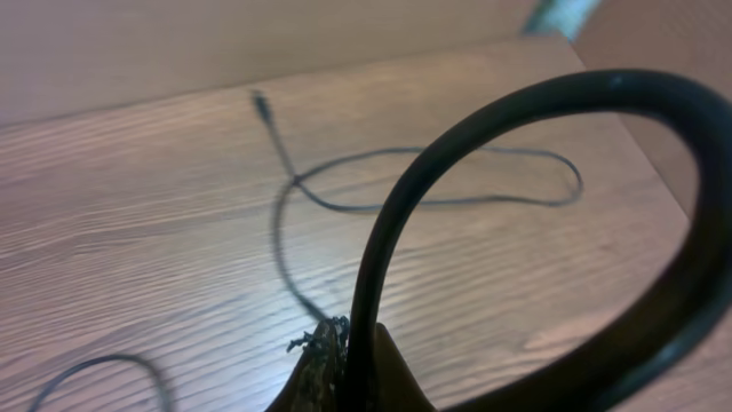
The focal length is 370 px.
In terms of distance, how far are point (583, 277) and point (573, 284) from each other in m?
0.015

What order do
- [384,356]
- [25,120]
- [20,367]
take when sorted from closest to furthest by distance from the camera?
[384,356], [20,367], [25,120]

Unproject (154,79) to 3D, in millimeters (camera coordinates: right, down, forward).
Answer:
(-236, -141, 417)

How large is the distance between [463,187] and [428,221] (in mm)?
62

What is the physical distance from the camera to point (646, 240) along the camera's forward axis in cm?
41.4

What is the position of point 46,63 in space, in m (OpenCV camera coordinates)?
(-0.314, -0.139, 0.365)

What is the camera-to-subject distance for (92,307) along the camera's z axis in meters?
0.344

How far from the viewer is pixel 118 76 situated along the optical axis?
0.399 metres

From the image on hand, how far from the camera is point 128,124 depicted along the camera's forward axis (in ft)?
1.400

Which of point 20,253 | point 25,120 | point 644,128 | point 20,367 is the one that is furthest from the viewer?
point 644,128

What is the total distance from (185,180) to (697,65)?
1.846ft

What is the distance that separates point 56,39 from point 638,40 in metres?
0.631

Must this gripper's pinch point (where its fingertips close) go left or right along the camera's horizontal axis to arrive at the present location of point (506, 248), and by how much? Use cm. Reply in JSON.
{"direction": "right", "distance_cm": 15.4}

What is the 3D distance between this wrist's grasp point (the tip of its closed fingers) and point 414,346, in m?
0.279

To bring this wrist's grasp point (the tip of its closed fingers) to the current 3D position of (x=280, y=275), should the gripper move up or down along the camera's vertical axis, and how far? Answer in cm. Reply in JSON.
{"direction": "down", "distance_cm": 3.6}

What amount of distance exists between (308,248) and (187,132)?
20.1 centimetres

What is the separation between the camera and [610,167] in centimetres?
45.2

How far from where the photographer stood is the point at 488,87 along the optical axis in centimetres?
49.0

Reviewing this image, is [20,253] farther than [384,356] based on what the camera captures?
Yes

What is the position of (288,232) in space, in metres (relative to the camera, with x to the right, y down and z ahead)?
(-0.077, 0.030, 0.388)

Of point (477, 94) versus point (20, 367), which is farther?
point (477, 94)

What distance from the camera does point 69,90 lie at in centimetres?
39.8

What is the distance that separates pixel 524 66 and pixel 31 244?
615 millimetres

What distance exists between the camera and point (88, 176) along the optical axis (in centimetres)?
39.7

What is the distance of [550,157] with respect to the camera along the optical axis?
1.483 feet

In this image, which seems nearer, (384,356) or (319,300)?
(384,356)

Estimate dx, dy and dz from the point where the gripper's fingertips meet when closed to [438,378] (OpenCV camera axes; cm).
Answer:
(7.0, 12.6, 24.6)
